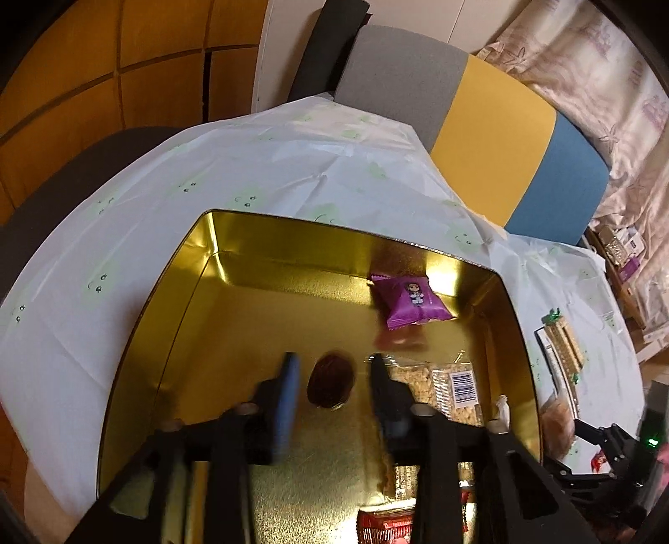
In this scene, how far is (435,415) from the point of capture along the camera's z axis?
71mm

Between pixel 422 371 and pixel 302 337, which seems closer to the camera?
pixel 422 371

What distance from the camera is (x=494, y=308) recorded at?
21.1 centimetres

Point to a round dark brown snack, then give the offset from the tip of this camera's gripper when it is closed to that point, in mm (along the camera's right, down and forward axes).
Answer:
(330, 385), offset (0, 11, -9)

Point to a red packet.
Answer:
[385, 527]

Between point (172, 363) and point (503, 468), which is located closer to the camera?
point (503, 468)

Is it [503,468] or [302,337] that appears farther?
[302,337]

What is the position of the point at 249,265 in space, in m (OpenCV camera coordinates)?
(-0.073, -0.023, 0.220)

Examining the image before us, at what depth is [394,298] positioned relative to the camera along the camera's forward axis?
199 millimetres

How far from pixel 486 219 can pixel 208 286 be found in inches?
36.07

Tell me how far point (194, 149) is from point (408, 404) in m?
0.438

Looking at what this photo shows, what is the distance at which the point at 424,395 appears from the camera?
0.506ft

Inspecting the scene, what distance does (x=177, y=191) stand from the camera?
0.872 feet

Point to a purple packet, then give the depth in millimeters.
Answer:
(412, 304), 190 millimeters

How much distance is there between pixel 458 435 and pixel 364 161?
41.0 centimetres

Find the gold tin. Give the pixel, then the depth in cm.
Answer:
(251, 243), 21.1 cm

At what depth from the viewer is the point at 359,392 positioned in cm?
17.5

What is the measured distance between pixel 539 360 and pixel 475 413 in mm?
172

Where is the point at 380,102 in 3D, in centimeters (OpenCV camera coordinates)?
(15.9, -62.4, 66.6)

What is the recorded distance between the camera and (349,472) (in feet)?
0.456

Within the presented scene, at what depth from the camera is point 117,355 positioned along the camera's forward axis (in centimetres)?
14.9
